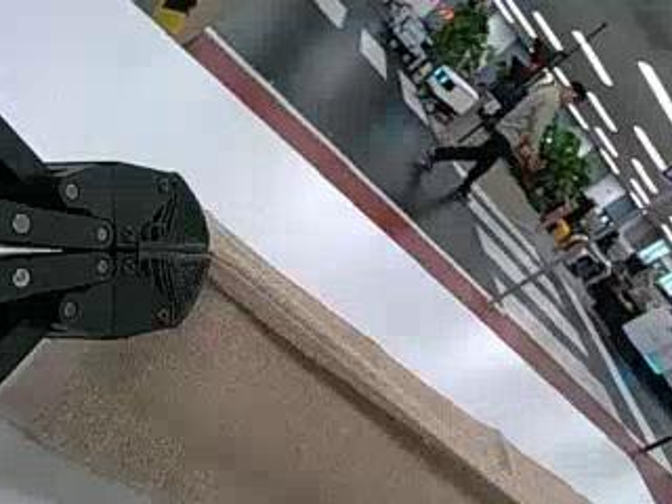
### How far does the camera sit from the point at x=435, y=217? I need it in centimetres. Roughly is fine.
406

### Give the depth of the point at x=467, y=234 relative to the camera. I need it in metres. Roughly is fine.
4.48

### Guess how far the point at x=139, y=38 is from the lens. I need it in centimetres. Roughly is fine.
43

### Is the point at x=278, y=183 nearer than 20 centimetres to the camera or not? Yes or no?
no

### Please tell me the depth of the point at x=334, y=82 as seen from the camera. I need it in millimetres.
4217

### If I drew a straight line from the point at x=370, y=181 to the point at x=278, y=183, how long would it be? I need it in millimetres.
2907

